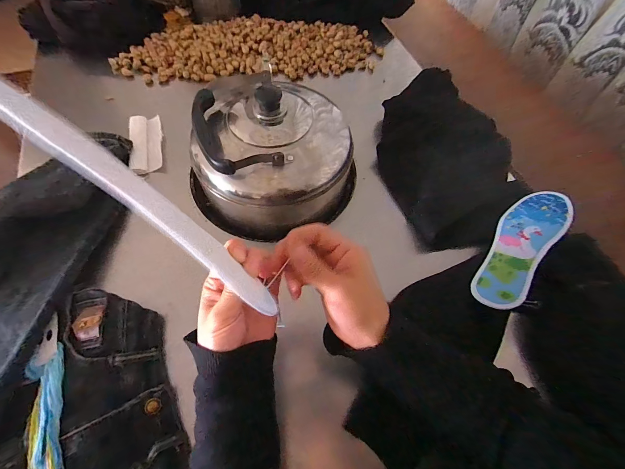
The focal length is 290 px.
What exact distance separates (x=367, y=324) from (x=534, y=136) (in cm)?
132.0

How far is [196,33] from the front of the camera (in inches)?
26.70

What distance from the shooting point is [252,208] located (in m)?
0.43

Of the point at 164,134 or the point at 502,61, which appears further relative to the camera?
the point at 502,61

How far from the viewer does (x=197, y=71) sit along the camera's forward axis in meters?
0.62

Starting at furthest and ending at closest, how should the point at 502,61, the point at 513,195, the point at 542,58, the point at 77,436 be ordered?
the point at 502,61, the point at 542,58, the point at 513,195, the point at 77,436

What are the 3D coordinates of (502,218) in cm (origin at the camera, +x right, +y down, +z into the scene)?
(30.6, -2.6, 46.5)

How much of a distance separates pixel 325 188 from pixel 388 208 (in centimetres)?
13.1

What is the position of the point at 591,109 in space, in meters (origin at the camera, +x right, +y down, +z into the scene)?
(0.835, -0.373, 0.864)

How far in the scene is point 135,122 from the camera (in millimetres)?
547

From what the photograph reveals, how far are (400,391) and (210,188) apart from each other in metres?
0.38

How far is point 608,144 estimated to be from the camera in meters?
0.82

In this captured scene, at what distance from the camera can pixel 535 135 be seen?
1127 millimetres

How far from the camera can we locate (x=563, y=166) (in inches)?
41.89

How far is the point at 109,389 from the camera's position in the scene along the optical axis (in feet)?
1.06

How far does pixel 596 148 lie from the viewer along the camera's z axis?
87.7 cm

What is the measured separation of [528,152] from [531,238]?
1.04m

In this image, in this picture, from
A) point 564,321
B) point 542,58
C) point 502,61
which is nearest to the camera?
point 564,321

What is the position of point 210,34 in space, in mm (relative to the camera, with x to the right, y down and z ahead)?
(-239, -468, 676)

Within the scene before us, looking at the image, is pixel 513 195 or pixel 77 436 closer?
pixel 77 436

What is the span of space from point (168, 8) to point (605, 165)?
4.325 feet

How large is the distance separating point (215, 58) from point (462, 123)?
0.53m

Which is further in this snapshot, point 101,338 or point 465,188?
point 465,188
